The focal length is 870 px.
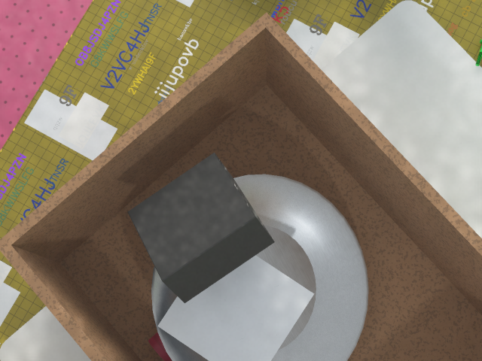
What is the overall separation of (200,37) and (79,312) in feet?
1.082

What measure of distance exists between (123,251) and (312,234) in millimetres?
193

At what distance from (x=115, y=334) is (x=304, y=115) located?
283 mm

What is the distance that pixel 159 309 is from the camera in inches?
30.20

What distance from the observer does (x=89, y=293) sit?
34.20 inches

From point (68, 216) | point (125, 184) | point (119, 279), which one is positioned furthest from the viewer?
point (119, 279)

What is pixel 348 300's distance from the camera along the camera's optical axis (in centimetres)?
83.7

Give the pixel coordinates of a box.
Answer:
[199,229]

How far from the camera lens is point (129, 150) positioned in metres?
0.738

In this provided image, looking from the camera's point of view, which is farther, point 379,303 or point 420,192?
point 379,303

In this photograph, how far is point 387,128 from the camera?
2.929 ft

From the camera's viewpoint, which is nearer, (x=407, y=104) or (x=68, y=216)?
(x=68, y=216)

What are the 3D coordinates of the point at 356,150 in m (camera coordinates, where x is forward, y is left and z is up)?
(0.786, -0.105, 0.028)

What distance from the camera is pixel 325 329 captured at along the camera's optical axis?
2.734ft

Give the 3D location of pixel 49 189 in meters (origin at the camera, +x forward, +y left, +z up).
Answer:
(0.893, 0.198, -0.010)

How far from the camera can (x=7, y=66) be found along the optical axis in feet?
5.523

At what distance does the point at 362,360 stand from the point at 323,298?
74 mm

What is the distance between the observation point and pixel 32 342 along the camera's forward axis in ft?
2.837
